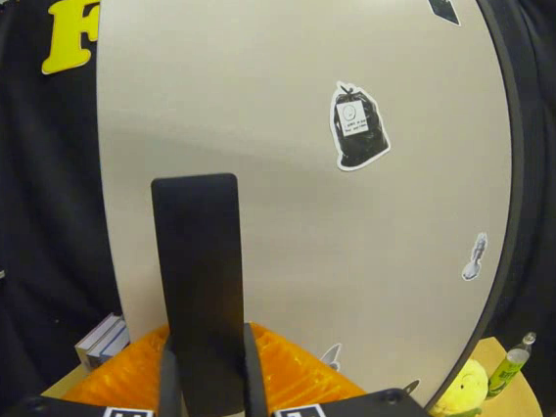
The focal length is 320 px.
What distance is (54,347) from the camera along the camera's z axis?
743 millimetres

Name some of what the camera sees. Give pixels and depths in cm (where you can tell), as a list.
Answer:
- white shoe cabinet door (266, 71): 13.3 cm
- green bottle (511, 363)
- yellow round toy (462, 393)
- dark strip (521, 150)

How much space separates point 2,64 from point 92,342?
37.16 inches

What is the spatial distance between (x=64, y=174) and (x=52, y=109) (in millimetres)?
209

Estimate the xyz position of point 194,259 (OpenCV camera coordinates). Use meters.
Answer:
(-0.029, 0.021, 0.111)

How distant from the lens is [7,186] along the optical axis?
659 millimetres

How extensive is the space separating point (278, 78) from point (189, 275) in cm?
10.4

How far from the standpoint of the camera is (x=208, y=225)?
0.111 m

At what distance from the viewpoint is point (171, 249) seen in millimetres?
107

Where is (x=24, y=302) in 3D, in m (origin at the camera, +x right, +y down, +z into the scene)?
(-0.747, 0.354, 0.714)

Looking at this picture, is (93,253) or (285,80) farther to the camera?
(93,253)

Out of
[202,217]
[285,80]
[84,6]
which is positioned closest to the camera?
[202,217]

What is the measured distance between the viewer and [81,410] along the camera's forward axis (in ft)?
0.195

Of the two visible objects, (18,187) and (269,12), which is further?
(18,187)

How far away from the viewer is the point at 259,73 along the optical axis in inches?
5.19

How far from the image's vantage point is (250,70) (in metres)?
0.130

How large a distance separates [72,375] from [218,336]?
0.724m

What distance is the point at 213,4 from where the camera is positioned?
11.8cm
